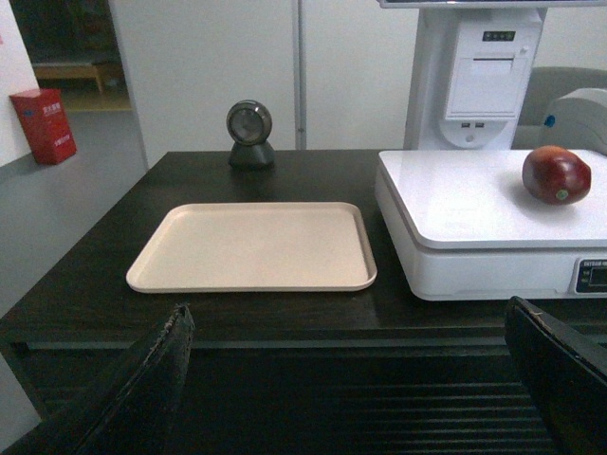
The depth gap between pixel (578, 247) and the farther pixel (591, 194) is 3.4 inches.
